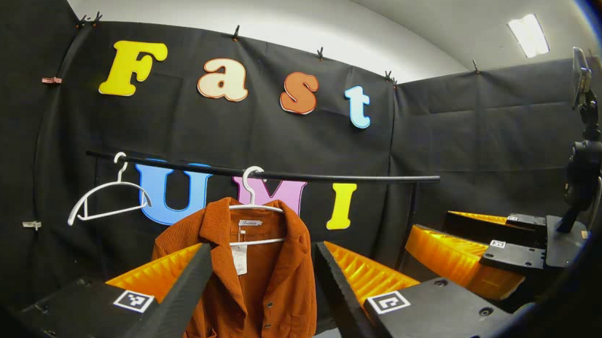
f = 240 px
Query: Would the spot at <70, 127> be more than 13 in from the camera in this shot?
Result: yes
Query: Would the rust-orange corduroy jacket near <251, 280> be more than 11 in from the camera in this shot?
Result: yes
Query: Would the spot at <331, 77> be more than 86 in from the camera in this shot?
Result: no
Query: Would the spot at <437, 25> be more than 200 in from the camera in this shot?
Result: no
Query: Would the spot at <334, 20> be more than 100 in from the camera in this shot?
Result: no
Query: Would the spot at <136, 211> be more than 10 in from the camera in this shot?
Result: yes
